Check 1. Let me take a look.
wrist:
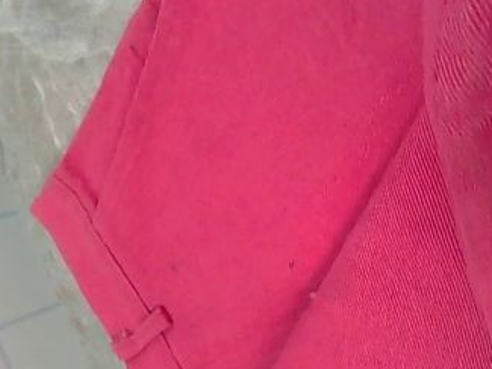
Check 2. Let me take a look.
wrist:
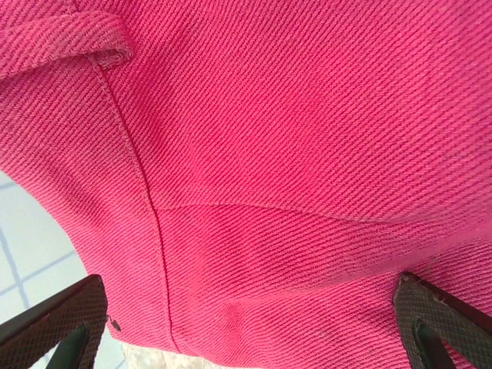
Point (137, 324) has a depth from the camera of 13.0 cm.
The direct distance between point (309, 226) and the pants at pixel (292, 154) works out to 2.2 cm.
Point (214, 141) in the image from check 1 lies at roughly 27.8 cm from the camera.
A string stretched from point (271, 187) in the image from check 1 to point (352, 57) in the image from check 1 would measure 6.5 cm.
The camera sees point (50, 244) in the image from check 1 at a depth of 39.2 cm.
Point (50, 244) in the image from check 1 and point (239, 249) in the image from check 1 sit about 17.4 cm from each other.
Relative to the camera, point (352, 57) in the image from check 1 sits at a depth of 22.8 cm.
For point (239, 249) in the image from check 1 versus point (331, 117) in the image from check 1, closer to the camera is point (331, 117) in the image from check 1.
